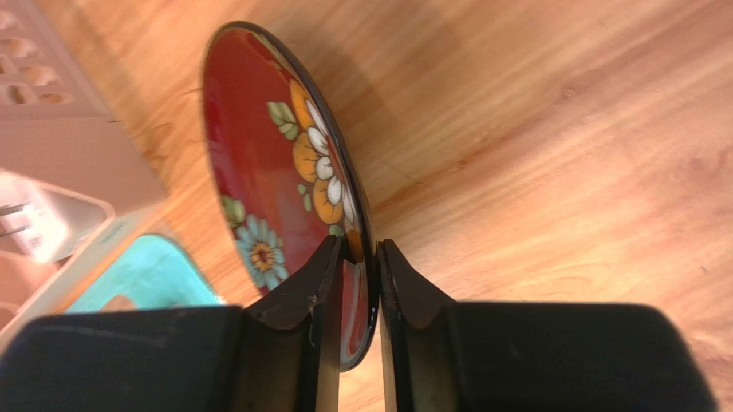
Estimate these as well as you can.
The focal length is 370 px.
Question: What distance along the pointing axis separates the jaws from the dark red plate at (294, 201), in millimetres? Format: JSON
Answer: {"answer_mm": 32}

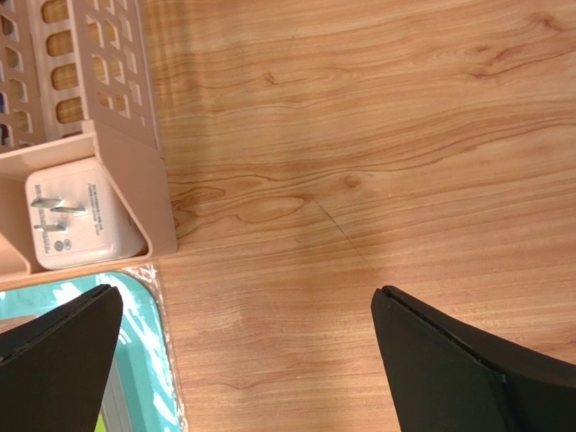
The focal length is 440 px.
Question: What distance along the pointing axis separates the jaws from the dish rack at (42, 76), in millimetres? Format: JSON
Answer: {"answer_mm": 202}

